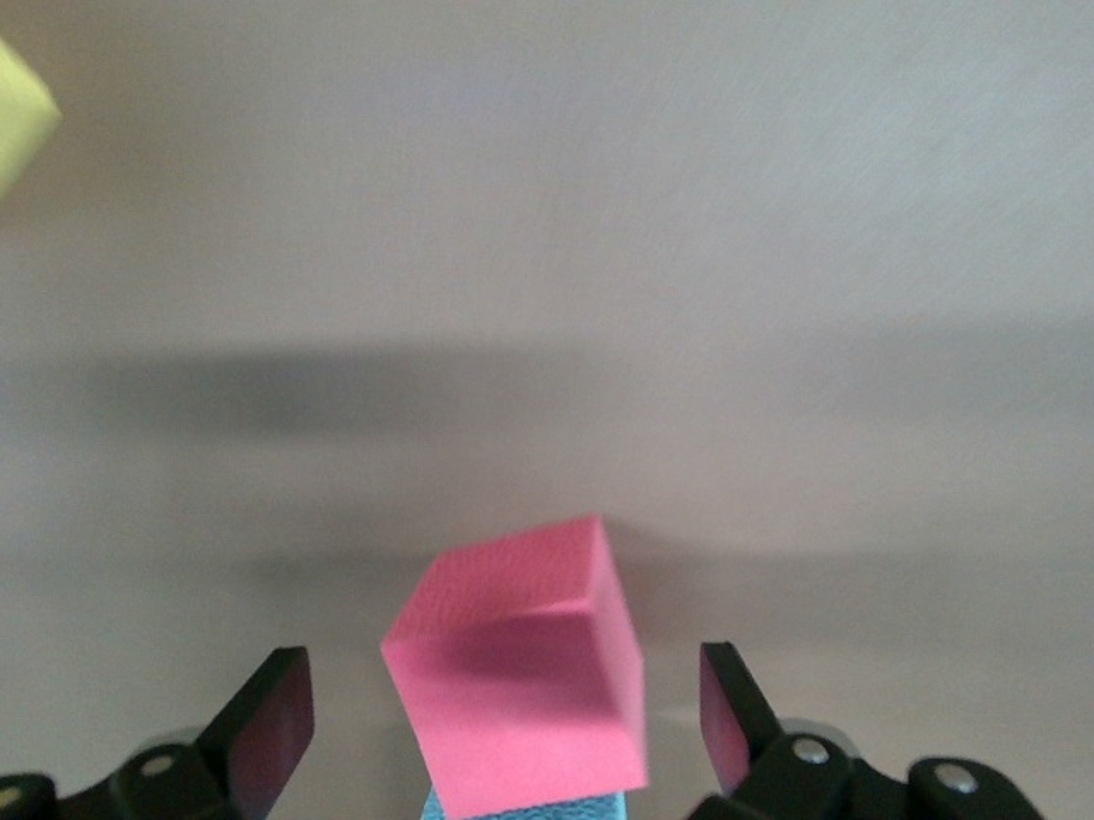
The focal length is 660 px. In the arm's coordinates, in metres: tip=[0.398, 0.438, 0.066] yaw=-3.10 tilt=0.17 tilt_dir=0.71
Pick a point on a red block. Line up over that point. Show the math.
Red block: at (523, 667)
Going straight down, the gripper lands at: (507, 653)
Offset right in the picture: about 0.005 m
Offset up in the picture: about -0.001 m
Picture right, in the arm's axes = (cos(yaw), sin(yaw)) = (cos(-3.10), sin(-3.10)) = (-0.999, -0.042)
Picture up, in the arm's axes = (-sin(yaw), cos(yaw)) = (0.042, -0.999)
Move = offset right * picture right + offset up * picture up = 0.005 * (-0.999, -0.042) + (-0.001) * (0.042, -0.999) = (-0.005, 0.001) m
New position = tip + move = (0.398, 0.438) + (-0.005, 0.001) = (0.393, 0.439) m
Length of the move = sqrt((-0.005)^2 + 0.001^2) = 0.005 m
Lined up before the move (within 0.02 m)? 0.005 < 0.02, so yes
